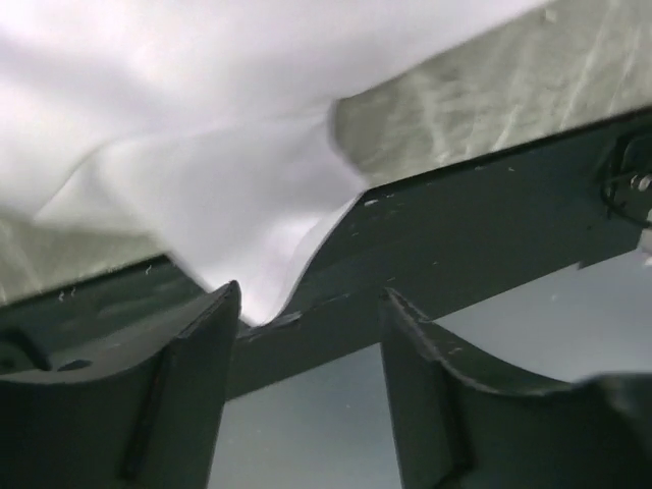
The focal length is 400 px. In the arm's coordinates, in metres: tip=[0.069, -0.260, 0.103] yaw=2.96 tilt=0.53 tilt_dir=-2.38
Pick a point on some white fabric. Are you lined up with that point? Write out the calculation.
White fabric: at (170, 119)
Where the gripper would land: (270, 222)
Offset right in the picture ≈ -0.043 m
Offset up in the picture ≈ 0.052 m
Picture right, in the arm's axes = (cos(yaw), sin(yaw)) = (cos(2.96), sin(2.96)) = (-0.984, 0.181)
Picture up, in the arm's axes = (-sin(yaw), cos(yaw)) = (-0.181, -0.984)
Move = offset right * picture right + offset up * picture up = -0.043 * (-0.984, 0.181) + 0.052 * (-0.181, -0.984) = (0.033, -0.059) m
New position = tip + move = (0.069, -0.260) + (0.033, -0.059) = (0.102, -0.319) m
Distance to move = sqrt(0.033^2 + (-0.059)^2) = 0.068 m
Lined up (within 0.02 m)? 0.068 >= 0.02, so no
